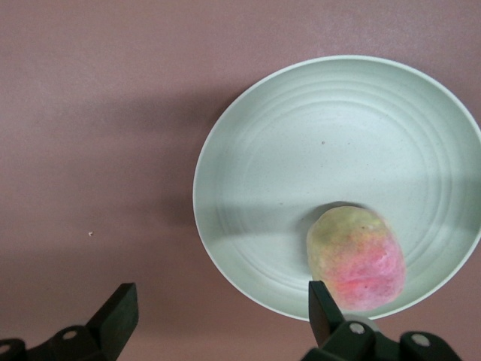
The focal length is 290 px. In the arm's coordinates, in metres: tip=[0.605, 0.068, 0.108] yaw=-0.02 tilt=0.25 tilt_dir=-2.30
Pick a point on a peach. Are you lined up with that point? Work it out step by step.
Peach: pixel (355, 253)
Spot straight below the gripper: (247, 215)
Gap right in the image ≈ 0.082 m
Gap up in the image ≈ -0.003 m
Image right, in the arm's axes = (cos(yaw), sin(yaw)) = (cos(-0.02), sin(-0.02)) = (1.000, -0.020)
Image up, in the arm's axes = (-sin(yaw), cos(yaw)) = (0.020, 1.000)
Move = gap right × image right + gap up × image up = 0.082 × (1.000, -0.020) + (-0.003) × (0.020, 1.000) = (0.082, -0.005) m
Target = tip + move = (0.605, 0.068) + (0.082, -0.005) = (0.687, 0.063) m
Distance to move = √(0.082² + (-0.005)²) = 0.082 m
Lined up (within 0.02 m)? 0.082 ≥ 0.02, so no
